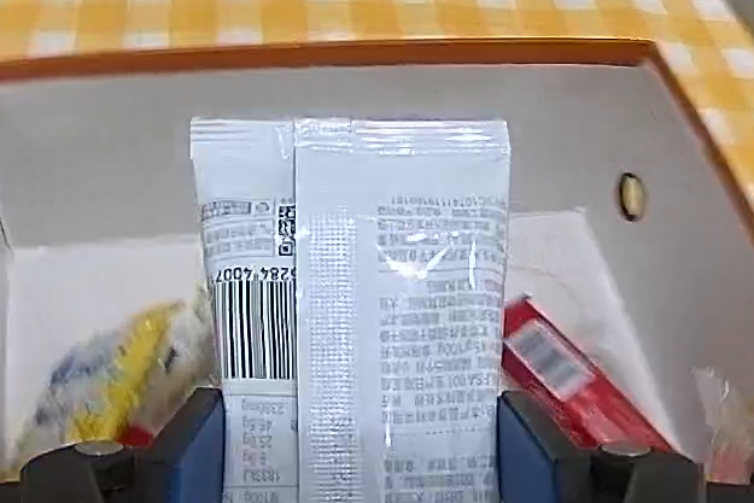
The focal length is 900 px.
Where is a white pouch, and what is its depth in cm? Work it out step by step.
Position in the image: (403, 205)
Edge pixels: (299, 390), (498, 388)
Apparent size = √((498 − 299)² + (390 − 388)²) = 199 px
Physical size ≈ 3.2 cm
Distance = focal length × physical size / apparent size = 900 × 3.2 / 199 = 14.5 cm
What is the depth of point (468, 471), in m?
0.139
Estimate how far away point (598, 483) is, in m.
0.109
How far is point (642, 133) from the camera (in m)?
0.389
